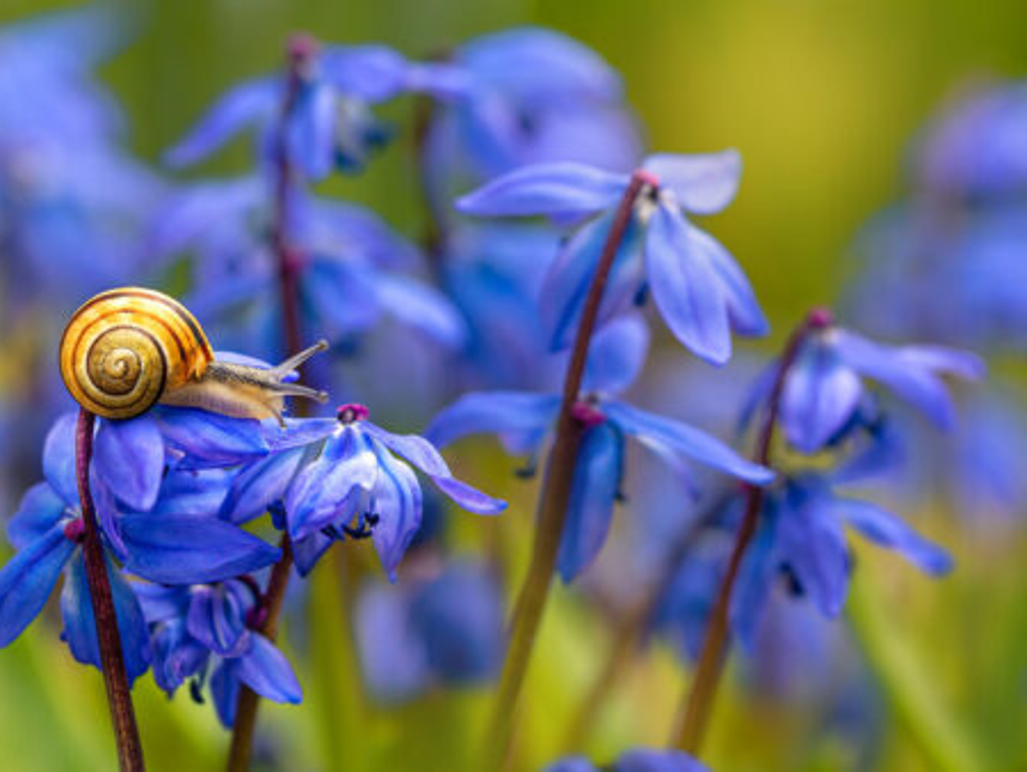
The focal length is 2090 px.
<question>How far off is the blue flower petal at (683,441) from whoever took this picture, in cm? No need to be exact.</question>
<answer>15cm.</answer>
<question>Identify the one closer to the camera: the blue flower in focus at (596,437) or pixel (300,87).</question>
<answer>The blue flower in focus at (596,437).</answer>
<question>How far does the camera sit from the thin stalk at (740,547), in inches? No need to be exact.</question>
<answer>6in.</answer>
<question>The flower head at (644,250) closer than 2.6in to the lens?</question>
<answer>No.</answer>
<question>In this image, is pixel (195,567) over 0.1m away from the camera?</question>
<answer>Yes.</answer>
